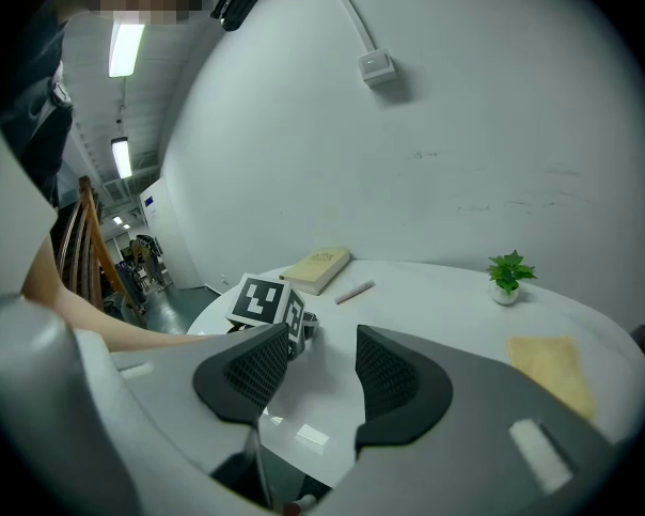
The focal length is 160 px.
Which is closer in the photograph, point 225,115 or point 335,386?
point 335,386

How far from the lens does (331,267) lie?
50.1 centimetres

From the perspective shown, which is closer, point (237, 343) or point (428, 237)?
point (237, 343)

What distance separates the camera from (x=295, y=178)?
582 mm

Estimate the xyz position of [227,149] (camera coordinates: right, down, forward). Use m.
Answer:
(-0.532, -0.604, 0.717)

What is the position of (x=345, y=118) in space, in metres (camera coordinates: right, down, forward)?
(0.068, -0.414, 0.381)

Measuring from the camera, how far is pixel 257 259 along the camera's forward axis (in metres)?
1.007

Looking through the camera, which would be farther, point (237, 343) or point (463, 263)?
point (463, 263)

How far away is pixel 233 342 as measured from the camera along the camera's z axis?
2.56 inches

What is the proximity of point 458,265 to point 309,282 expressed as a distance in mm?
451

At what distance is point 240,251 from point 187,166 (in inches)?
41.36

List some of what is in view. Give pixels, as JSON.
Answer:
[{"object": "wall box", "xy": [379, 64]}]

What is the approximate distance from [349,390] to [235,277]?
4.823 feet

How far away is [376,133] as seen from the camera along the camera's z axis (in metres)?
0.364

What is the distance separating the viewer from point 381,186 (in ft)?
1.416

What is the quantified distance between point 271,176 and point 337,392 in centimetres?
74.8

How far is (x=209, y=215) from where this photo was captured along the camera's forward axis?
1.184m

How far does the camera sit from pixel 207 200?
43.39 inches
